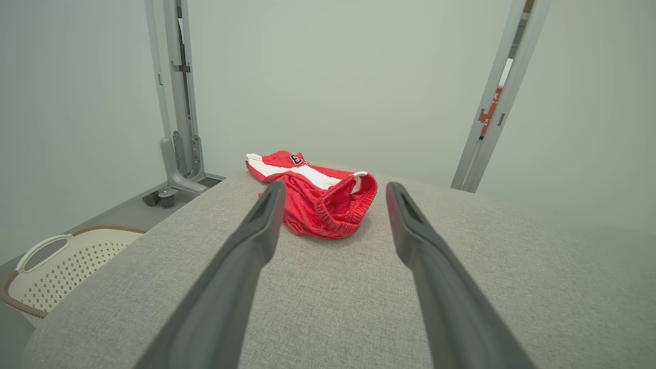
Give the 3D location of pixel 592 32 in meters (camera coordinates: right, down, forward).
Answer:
(0.654, -0.355, 0.574)

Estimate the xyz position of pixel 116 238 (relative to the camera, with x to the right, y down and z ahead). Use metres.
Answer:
(-0.559, 0.165, 0.641)

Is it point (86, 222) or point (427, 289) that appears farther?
point (86, 222)

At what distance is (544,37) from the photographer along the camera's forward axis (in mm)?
609

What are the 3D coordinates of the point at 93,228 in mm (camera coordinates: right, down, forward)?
(-593, 134, 608)

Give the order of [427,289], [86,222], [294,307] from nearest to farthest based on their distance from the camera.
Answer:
[427,289], [294,307], [86,222]

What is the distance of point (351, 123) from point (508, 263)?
617mm

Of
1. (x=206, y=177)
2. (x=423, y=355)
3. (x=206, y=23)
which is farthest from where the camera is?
(x=206, y=177)

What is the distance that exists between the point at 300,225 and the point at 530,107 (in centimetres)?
73.8

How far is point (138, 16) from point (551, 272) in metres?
1.119

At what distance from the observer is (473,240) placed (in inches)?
13.78

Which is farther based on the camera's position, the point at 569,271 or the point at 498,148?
the point at 498,148

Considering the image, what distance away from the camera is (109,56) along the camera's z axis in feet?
2.185

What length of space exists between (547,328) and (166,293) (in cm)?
38.7

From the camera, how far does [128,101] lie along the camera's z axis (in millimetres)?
752

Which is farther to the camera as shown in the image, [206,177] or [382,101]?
[206,177]

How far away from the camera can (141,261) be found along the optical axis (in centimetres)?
28.5

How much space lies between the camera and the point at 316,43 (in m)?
0.770

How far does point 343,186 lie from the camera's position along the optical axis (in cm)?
33.1

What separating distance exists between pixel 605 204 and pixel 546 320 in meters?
0.763

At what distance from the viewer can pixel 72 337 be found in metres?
0.213

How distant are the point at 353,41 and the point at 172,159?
2.582 ft

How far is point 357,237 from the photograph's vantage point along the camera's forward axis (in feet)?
1.095
